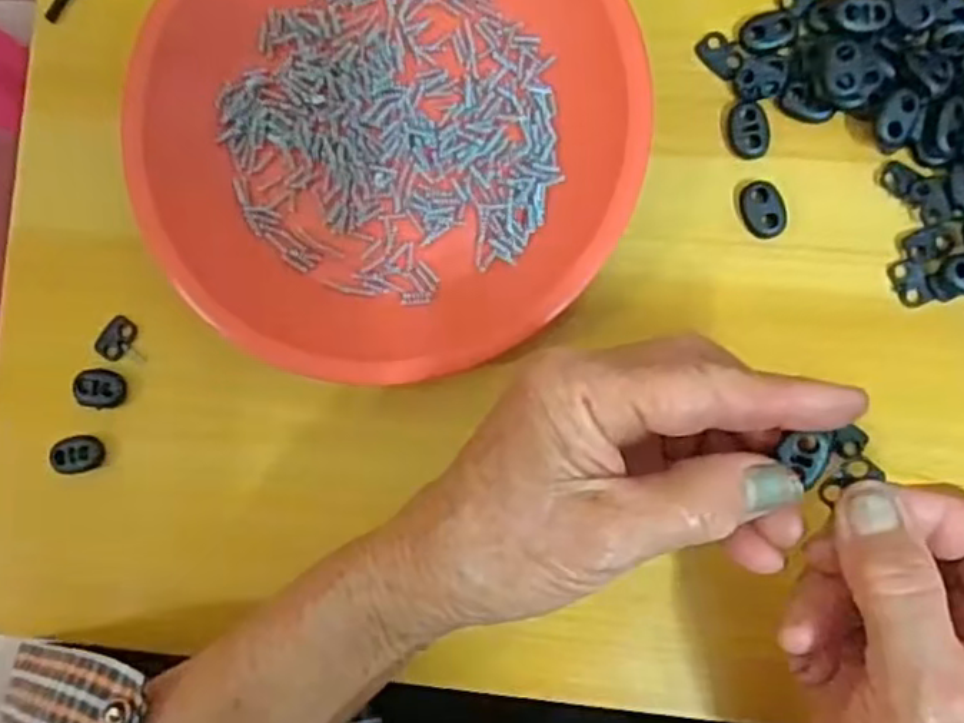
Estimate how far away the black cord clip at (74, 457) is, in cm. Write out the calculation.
Edge pixels: (48, 455), (106, 455)
Actual span: about 2.3 cm
Span in the image = 106 - 48 = 58 px
Focal length: about 870 px
Depth = focal length * actual span / span in the image = 870 * 2.3 / 58 = 34.5 cm
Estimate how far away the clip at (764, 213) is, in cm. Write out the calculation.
Edge pixels: (761, 180), (761, 240)
Actual span: about 2.3 cm
Span in the image = 240 - 180 = 60 px
Depth = focal length * actual span / span in the image = 870 * 2.3 / 60 = 33.3 cm
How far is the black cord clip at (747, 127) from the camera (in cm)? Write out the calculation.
Edge pixels: (747, 102), (747, 159)
Actual span: about 2.2 cm
Span in the image = 159 - 102 = 57 px
Depth = focal length * actual span / span in the image = 870 * 2.2 / 57 = 33.6 cm
